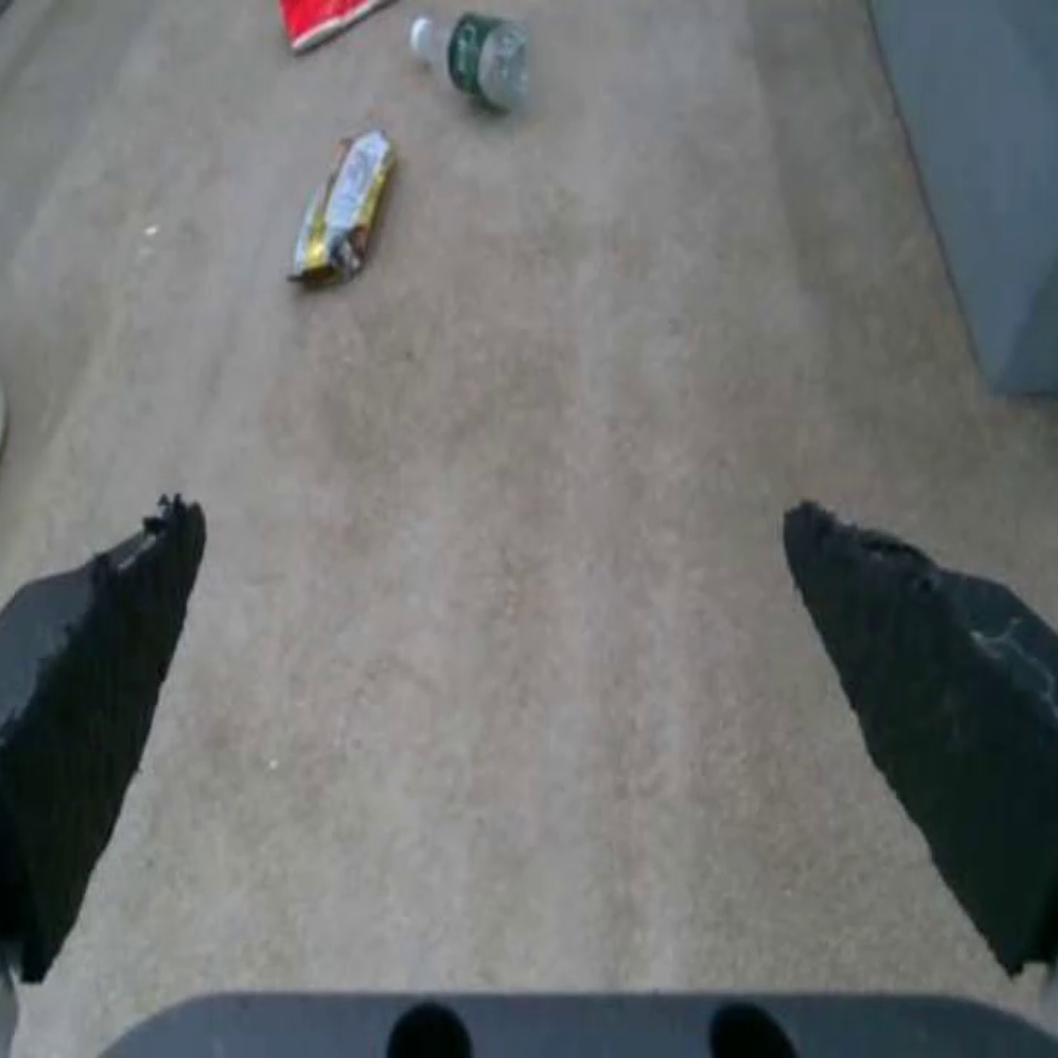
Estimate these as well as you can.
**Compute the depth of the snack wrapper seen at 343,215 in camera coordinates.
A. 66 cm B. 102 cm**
A

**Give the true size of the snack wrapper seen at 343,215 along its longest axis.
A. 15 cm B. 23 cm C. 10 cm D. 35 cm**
A

